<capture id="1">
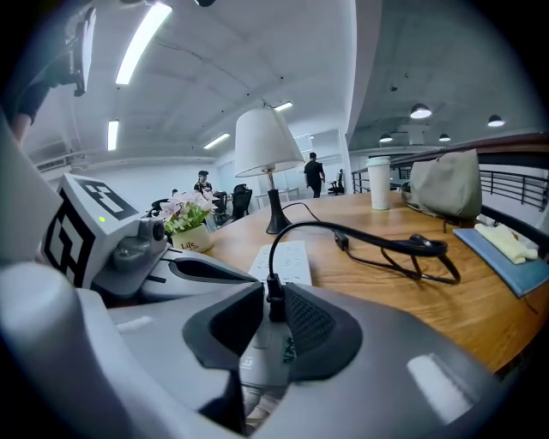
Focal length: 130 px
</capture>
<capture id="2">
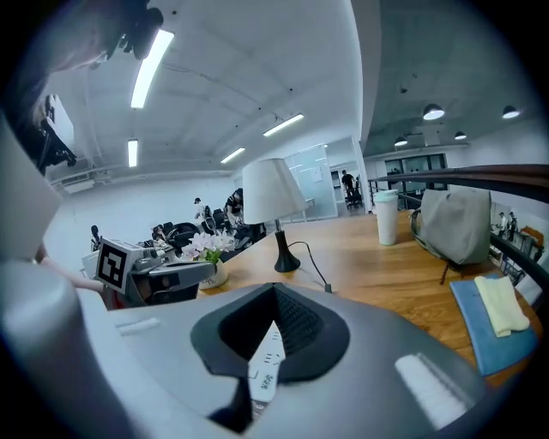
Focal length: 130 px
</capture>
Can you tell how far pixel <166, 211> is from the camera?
376 centimetres
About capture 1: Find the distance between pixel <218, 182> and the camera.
547 centimetres
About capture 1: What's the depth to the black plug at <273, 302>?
10 centimetres
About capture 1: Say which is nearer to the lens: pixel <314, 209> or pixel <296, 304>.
pixel <296, 304>
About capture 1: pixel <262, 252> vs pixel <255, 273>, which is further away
pixel <262, 252>
